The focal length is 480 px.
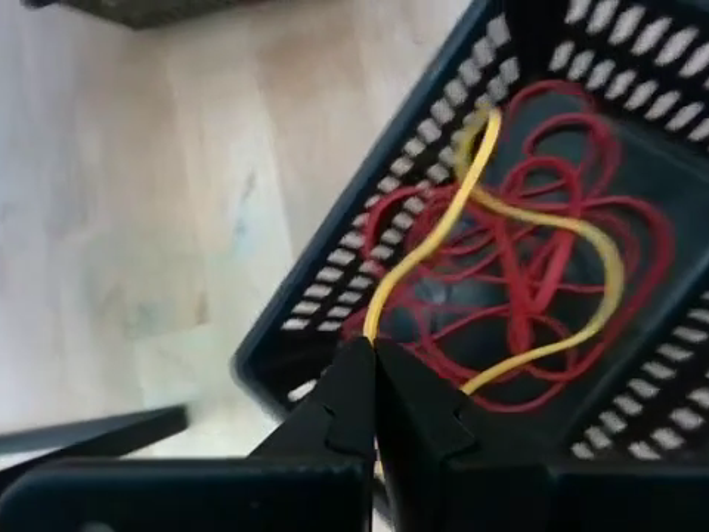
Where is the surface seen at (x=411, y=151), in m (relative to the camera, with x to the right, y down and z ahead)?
(0.017, -0.036, 0.151)

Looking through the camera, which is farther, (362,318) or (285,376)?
(362,318)

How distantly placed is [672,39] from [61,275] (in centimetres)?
28.0

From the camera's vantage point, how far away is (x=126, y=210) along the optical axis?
0.783 feet

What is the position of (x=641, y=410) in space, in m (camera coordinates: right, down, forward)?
(0.089, 0.045, 0.154)

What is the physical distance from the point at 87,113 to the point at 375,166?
19.1 centimetres

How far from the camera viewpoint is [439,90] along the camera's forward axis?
0.14 meters

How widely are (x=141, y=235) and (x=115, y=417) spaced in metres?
0.10

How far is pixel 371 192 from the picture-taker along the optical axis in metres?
0.15

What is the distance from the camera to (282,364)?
0.16 meters

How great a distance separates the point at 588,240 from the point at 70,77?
0.27 m

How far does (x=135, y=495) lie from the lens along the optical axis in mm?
35

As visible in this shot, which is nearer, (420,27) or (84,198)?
(420,27)

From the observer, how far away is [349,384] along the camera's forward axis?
0.08m

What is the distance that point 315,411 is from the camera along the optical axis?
0.231 ft

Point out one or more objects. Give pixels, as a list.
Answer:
- yellow rubber band (468, 192)

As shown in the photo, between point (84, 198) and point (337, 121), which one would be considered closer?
point (337, 121)

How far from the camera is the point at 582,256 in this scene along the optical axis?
0.17 meters
